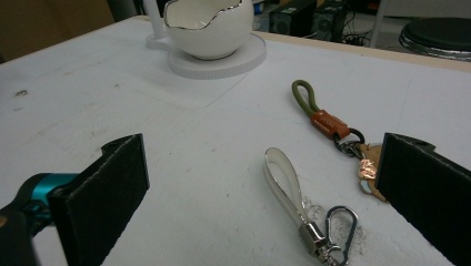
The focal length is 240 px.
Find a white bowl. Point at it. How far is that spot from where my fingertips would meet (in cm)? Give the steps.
Where the fingertips would meet: at (254, 146), depth ≈ 11.2 cm
White bowl: at (222, 14), depth ≈ 31.2 cm
Ahead = object depth - fingertip depth = 31.2 - 11.2 = 20.0 cm
Right of the fingertips ≈ -2.5 cm
Down from the fingertips ≈ -15.9 cm
Total distance = √(ahead² + right² + down²) = √(20.0² + (-2.5)² + (-15.9)²) = 25.7 cm
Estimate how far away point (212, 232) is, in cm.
18.0
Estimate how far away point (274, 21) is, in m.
1.57
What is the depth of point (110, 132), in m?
0.28
